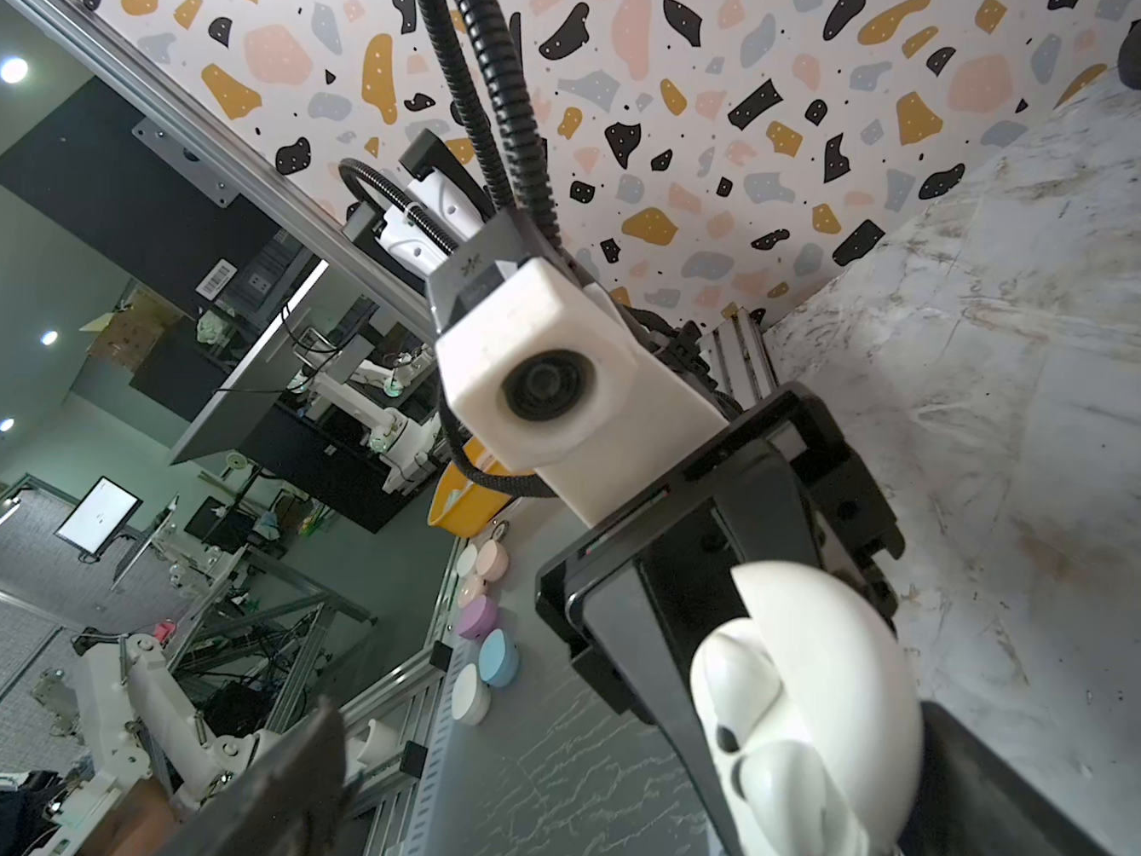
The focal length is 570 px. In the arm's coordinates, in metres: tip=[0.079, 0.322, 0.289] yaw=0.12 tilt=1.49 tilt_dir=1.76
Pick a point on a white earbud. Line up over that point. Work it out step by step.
White earbud: pixel (781, 783)
Going straight down, the gripper lands at: (717, 800)
Offset right in the picture ≈ 0.019 m
Offset up in the picture ≈ -0.007 m, after correcting for the viewing angle (in raw pixels, the point is above the landing spot)
Picture right, in the arm's axes = (cos(yaw), sin(yaw)) = (cos(0.12), sin(0.12)) = (0.993, 0.120)
Picture up, in the arm's axes = (-sin(yaw), cos(yaw)) = (-0.120, 0.993)
Move = offset right × picture right + offset up × picture up = 0.019 × (0.993, 0.120) + (-0.007) × (-0.120, 0.993) = (0.020, -0.005) m
Target = tip + move = (0.079, 0.322) + (0.020, -0.005) = (0.099, 0.317) m
Length of the move = √(0.020² + (-0.005)²) = 0.021 m
Already lined up (within 0.02 m)? 0.021 ≥ 0.02, so no
